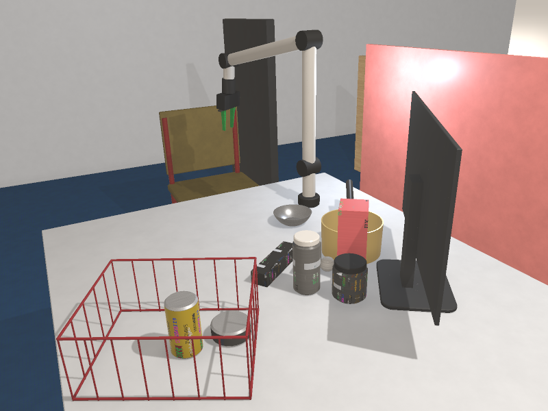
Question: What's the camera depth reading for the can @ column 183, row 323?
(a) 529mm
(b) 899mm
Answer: (b) 899mm

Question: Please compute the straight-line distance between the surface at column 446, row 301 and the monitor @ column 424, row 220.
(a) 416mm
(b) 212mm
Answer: (b) 212mm

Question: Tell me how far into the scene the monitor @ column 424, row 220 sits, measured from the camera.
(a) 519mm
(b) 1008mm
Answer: (b) 1008mm

